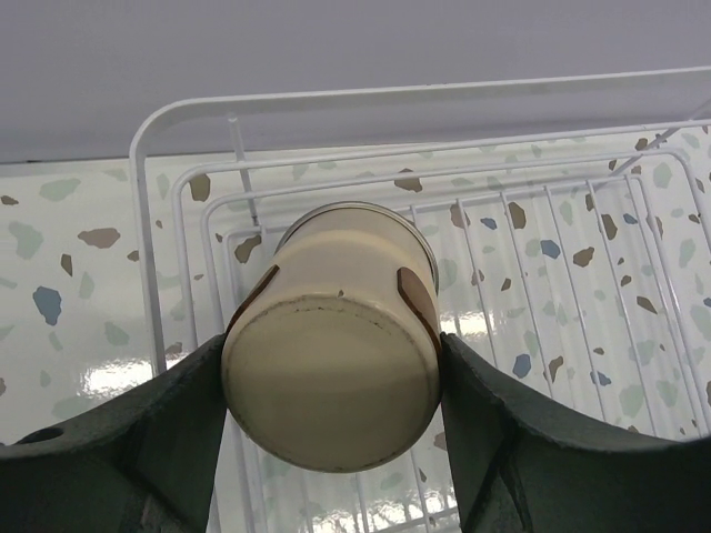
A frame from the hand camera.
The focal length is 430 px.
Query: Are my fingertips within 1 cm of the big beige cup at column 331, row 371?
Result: No
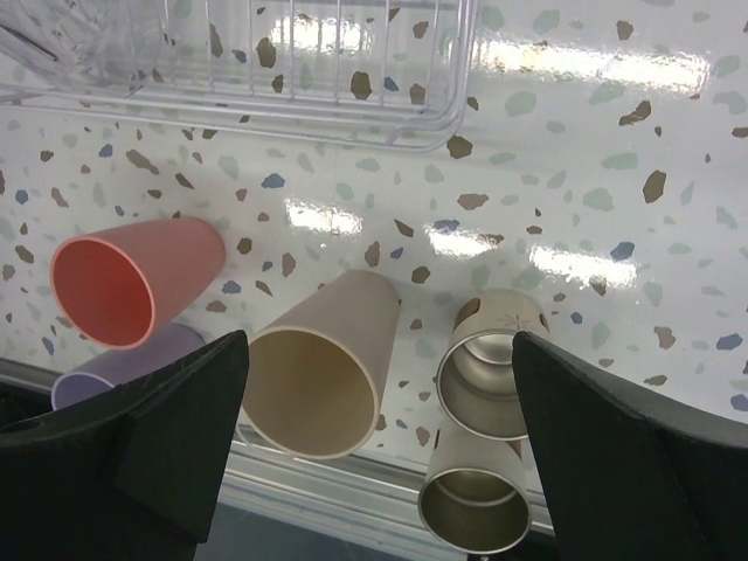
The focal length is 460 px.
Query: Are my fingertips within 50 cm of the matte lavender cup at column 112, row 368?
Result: Yes
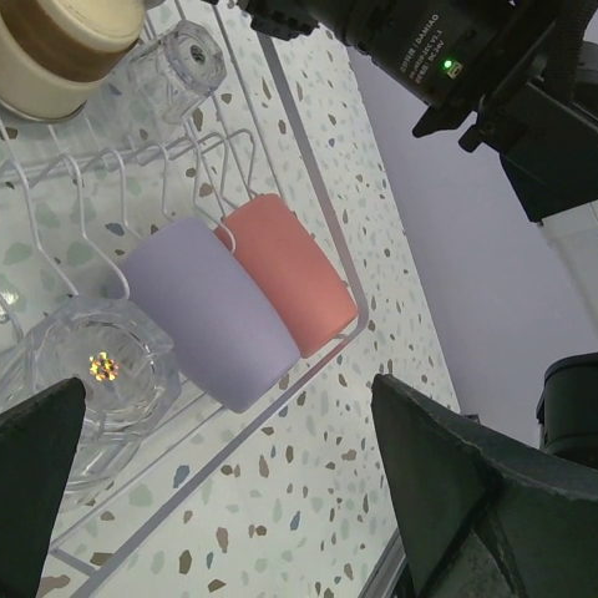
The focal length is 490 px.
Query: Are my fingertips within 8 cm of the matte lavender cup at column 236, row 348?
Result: No
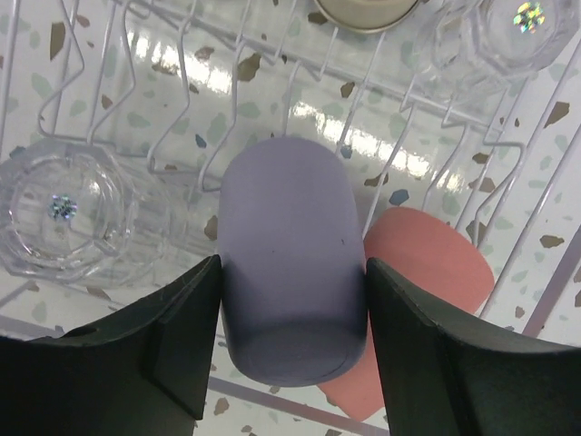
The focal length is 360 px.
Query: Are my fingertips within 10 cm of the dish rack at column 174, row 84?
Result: No
